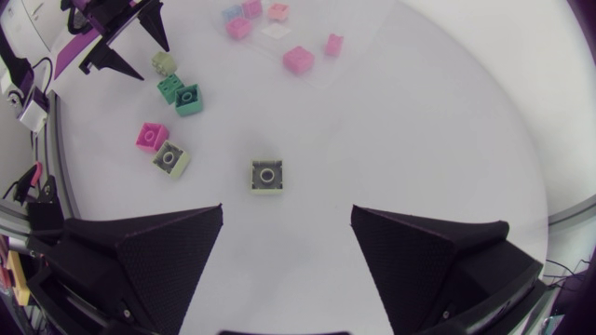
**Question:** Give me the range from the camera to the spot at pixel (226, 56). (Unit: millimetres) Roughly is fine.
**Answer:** 288 mm

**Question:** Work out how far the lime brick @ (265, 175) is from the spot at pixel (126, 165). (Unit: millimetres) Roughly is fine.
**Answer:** 187 mm

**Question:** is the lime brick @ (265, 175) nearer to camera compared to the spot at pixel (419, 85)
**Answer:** Yes

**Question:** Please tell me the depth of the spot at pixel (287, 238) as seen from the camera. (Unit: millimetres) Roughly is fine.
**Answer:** 199 mm

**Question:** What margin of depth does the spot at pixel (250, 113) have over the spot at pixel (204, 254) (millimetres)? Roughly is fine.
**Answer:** 160 mm

